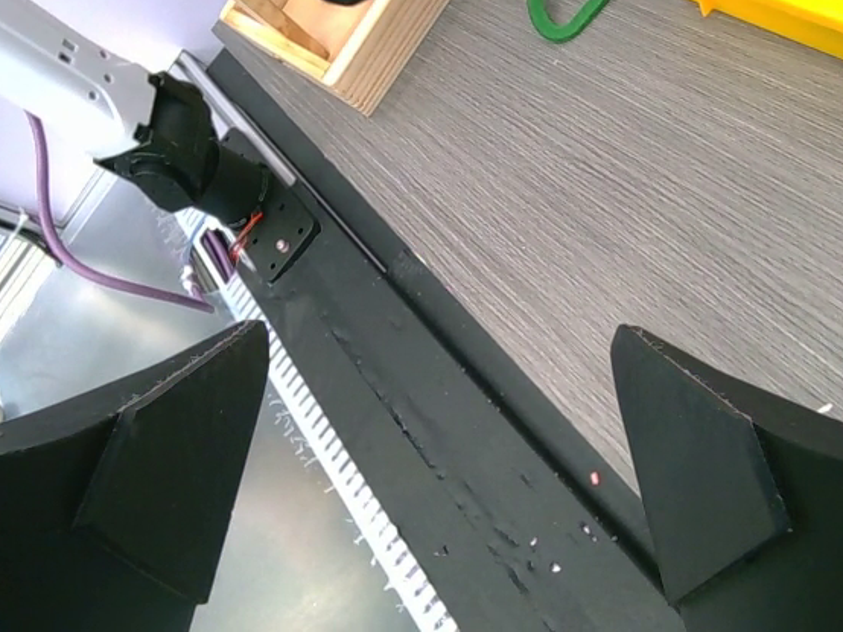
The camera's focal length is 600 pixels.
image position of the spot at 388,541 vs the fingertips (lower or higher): lower
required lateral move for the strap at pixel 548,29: right
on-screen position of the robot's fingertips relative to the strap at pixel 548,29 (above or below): below
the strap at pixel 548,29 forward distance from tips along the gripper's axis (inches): 13
